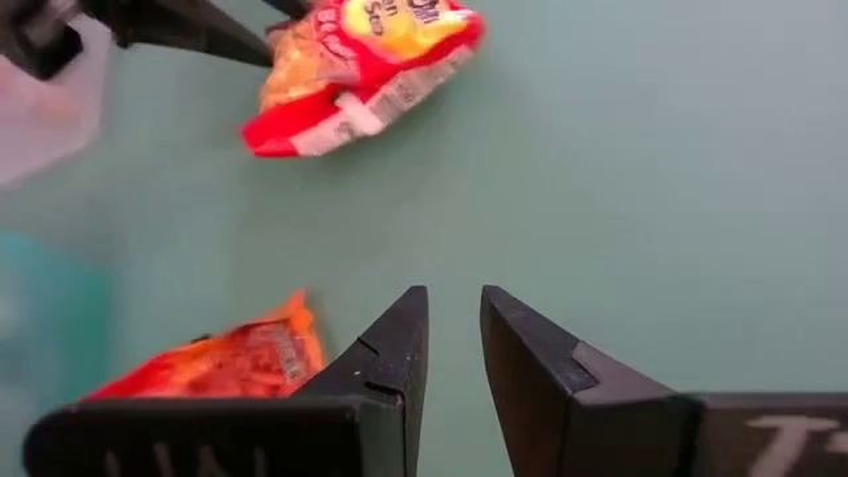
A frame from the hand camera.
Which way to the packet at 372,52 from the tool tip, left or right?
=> Left
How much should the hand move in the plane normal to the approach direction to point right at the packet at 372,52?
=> 34 mm left, then 67 mm up
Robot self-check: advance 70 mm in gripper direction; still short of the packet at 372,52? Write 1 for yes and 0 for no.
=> 1
